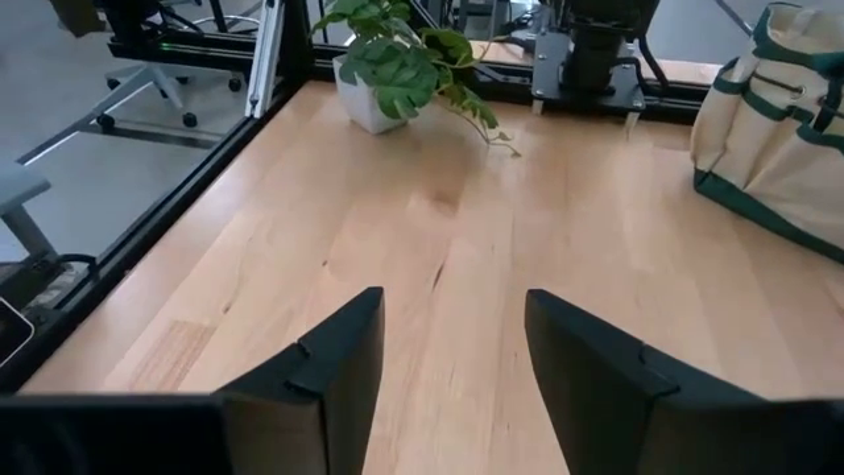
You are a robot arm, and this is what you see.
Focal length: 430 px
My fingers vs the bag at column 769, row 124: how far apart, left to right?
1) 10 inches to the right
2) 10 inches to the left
1) 10 inches to the right
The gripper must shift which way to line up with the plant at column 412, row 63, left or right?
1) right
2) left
2) left
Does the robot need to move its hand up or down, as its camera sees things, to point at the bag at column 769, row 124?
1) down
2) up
2) up
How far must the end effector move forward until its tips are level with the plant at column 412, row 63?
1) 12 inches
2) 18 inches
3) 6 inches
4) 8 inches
1) 12 inches
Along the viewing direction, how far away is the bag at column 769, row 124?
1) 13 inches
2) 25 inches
1) 13 inches
